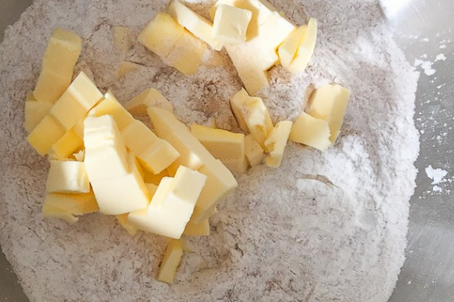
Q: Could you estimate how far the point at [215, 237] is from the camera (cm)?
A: About 37.2 centimeters.
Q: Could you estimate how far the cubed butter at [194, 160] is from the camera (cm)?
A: About 35.2 centimeters.
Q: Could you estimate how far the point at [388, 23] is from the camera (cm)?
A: About 39.7 centimeters.
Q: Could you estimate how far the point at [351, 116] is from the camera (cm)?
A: About 38.6 centimeters.
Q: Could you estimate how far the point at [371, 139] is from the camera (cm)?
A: About 38.2 centimeters.
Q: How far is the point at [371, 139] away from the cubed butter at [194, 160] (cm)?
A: About 8.3 centimeters.
